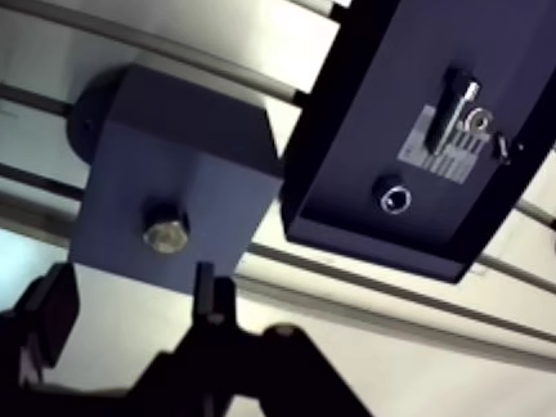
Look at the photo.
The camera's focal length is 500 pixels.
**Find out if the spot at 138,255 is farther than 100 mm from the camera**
yes

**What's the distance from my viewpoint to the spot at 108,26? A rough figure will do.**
224 mm

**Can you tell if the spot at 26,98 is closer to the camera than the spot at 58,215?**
yes

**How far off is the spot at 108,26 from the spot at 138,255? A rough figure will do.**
115 mm

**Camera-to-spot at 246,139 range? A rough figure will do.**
213 mm

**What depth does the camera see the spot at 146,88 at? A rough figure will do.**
212 mm

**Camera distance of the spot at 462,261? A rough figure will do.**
298 mm

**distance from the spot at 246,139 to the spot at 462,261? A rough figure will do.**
169 mm

